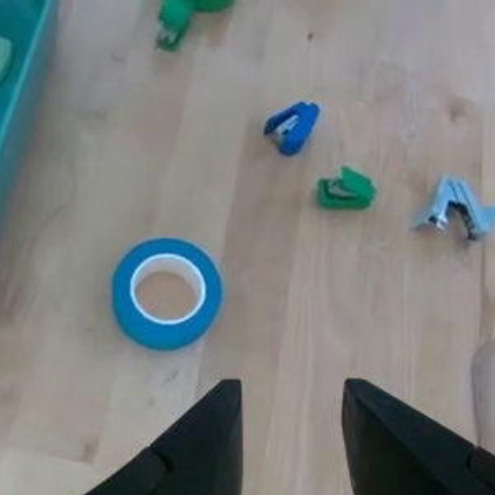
need width of the blue tape roll located at (x=168, y=255)
(in centimetres)

6 centimeters

camera to the blue tape roll located at (x=168, y=255) distance pls
(in centimetres)

31 centimeters

